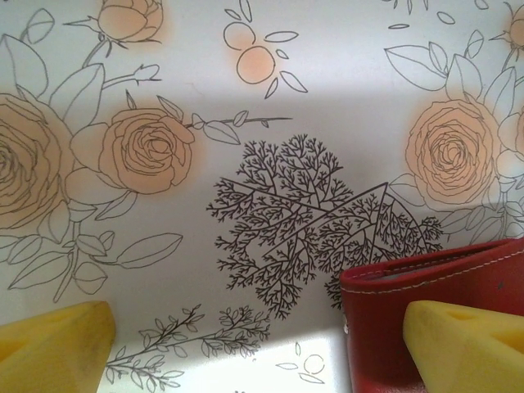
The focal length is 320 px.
**Question:** L/R offset to the card holder at (481, 276) from the tips (millimeters)? Roughly is fine.
**Answer:** 65 millimeters right

**Question:** What is the distance between the camera and the card holder at (481, 276) (millimeters)? Roughly is fine.
**Answer:** 98 millimeters

